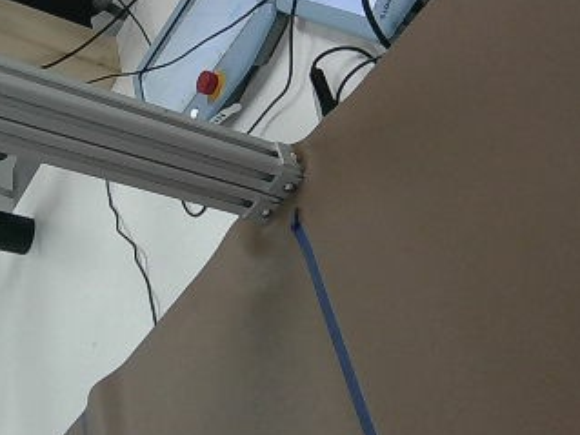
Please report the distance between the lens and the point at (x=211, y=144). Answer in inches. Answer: 24.6
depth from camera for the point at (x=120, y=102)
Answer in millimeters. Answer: 584
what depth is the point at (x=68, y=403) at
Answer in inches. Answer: 47.9
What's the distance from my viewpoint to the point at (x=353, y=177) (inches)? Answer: 24.8
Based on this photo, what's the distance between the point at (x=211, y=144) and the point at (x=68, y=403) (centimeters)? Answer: 72.6
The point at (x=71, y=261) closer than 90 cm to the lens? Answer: No.
